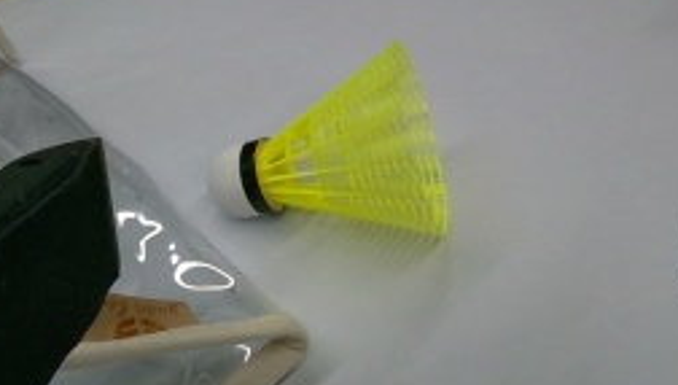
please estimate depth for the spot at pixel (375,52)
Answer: 28.8 cm
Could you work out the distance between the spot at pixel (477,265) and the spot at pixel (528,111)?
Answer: 8.8 cm
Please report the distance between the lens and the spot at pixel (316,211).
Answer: 21.2 cm
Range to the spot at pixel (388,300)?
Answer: 18.2 cm
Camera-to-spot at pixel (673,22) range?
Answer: 29.0 cm
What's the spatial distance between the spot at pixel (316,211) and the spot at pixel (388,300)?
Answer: 4.6 cm
